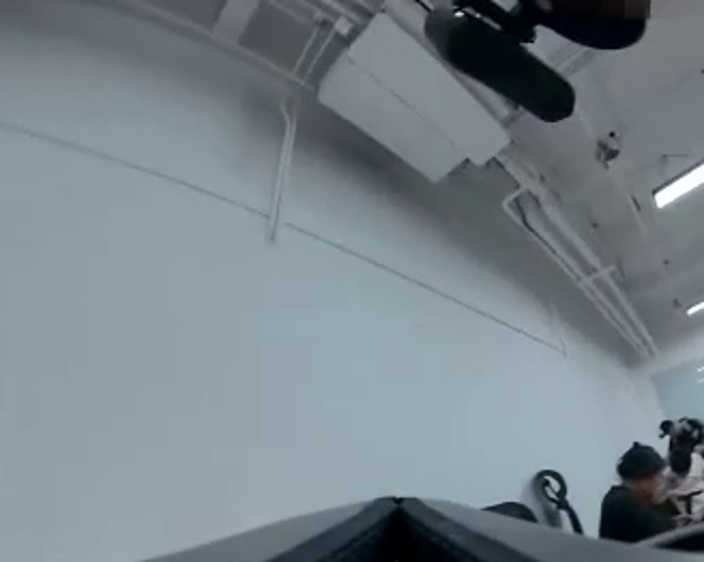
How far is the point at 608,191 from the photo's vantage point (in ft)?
9.14

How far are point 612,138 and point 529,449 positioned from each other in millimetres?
2757

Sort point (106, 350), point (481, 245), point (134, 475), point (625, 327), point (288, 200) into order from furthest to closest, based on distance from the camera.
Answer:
1. point (625, 327)
2. point (481, 245)
3. point (288, 200)
4. point (106, 350)
5. point (134, 475)

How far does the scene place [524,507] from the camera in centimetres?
98.8

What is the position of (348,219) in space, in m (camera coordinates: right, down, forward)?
(-0.017, -0.288, 1.539)

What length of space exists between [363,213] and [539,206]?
4.453 ft

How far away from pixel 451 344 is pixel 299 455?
0.95 metres

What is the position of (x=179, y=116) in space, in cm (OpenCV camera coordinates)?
(-72.1, -70.5, 126.9)

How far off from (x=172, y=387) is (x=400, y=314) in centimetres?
93.9

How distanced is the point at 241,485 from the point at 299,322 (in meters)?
0.54

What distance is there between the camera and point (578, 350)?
2603 millimetres

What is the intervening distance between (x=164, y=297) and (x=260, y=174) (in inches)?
27.71

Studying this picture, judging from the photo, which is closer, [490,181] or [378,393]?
[378,393]

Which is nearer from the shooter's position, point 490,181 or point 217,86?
point 217,86

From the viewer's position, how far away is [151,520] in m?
0.55

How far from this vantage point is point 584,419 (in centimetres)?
204.1

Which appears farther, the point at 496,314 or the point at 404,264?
the point at 496,314

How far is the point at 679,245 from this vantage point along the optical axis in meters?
3.17

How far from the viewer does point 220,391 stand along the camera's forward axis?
2.674 feet

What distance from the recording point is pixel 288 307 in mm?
1090

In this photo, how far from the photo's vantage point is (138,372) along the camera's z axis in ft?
2.38

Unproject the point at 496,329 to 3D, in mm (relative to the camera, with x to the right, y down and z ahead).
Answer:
(884, 277, 1841)

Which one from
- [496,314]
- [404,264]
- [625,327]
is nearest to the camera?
[404,264]
